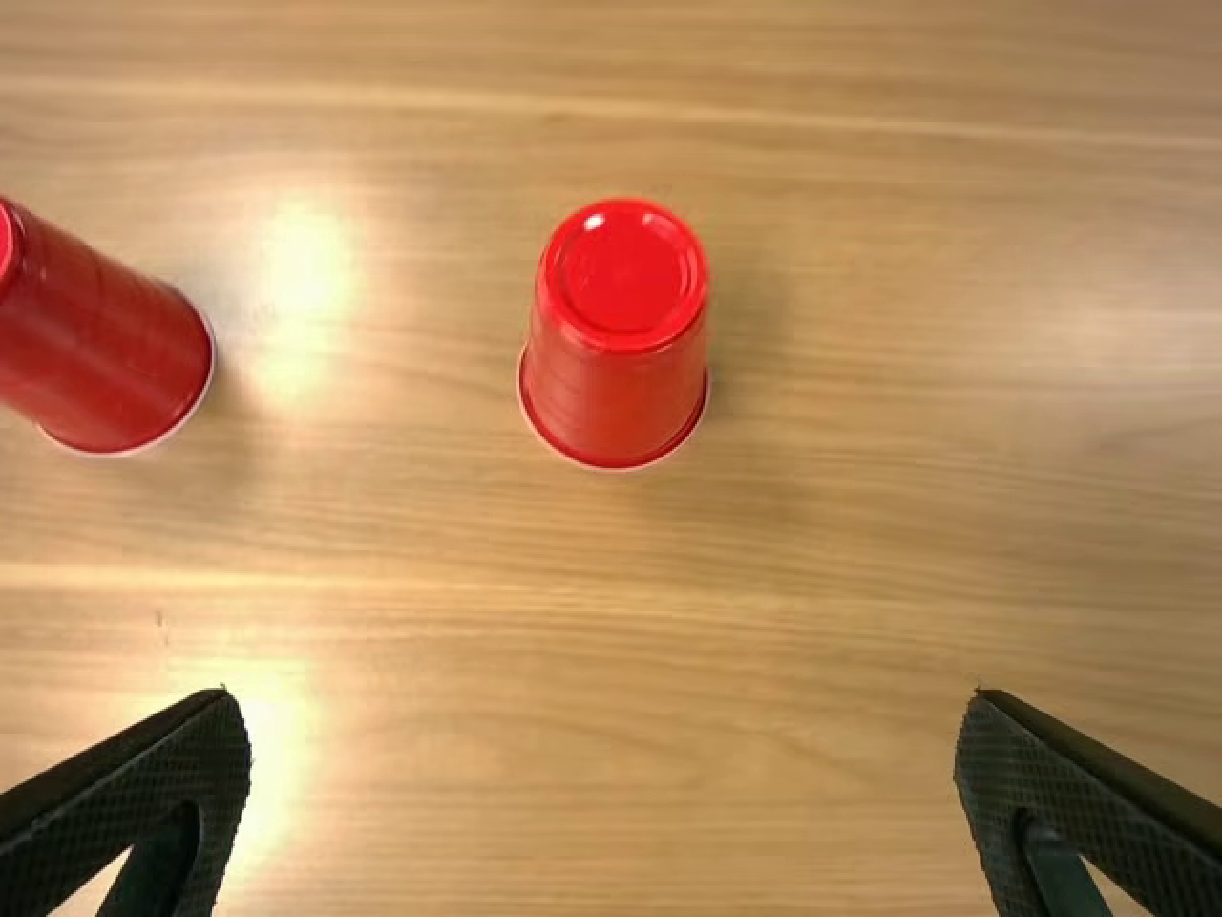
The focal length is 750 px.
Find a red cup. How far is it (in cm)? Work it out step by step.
Location: (107, 358)
Edges: (36, 420), (119, 265)
Span in the image = √((119 - 36)² + (420 - 265)²) = 176 px
Real span ≈ 8.0 cm
Depth = focal length · real span / span in the image = 750 · 8.0 / 176 = 34.1 cm
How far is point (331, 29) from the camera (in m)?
0.430
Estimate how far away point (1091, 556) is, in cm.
36.4
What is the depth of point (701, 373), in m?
0.337
